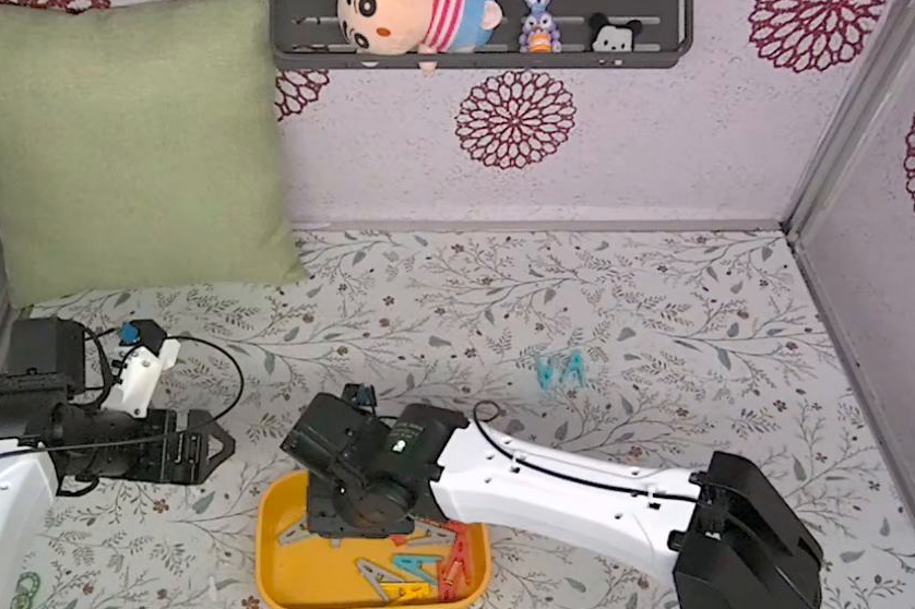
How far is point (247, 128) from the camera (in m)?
1.01
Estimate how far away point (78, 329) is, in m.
0.69
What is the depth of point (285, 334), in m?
1.11
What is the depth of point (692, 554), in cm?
47.3
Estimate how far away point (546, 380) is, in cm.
106.5
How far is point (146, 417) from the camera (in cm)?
73.3
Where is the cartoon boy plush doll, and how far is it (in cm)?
(391, 2), 86.2 cm
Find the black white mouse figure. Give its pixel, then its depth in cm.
(607, 36), 93.6 cm
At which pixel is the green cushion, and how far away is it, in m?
(132, 146), 0.990 m
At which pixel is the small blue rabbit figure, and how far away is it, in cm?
(541, 32), 92.0 cm
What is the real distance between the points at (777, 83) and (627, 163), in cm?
22.2
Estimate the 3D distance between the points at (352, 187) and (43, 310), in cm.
48.3
